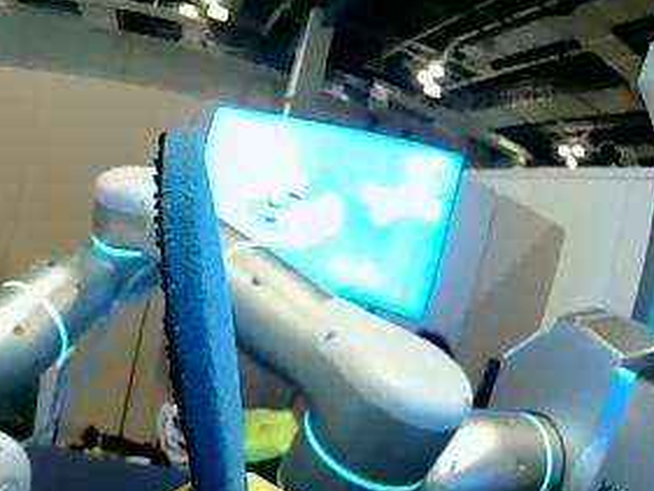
i need the depth for point <22, 429>
In metres, please. Tell me briefly.

Depth: 1.56 metres.

Is point <271, 147> at a shallower depth than point <1, 382>?

No.

Depth to point <257, 61>, please. In metres, please. Answer in a sentence.

Point <257, 61> sits about 7.17 metres away.

Estimate the extra distance from the camera to point <482, 317> compared with point <50, 413>. In metres, please. Answer in a sentence.

Point <482, 317> sits 1.06 metres further back.

Can you tell how far point <601, 119> is from the camera in metres? Answer in a sentence.

I'd say 6.62 metres.

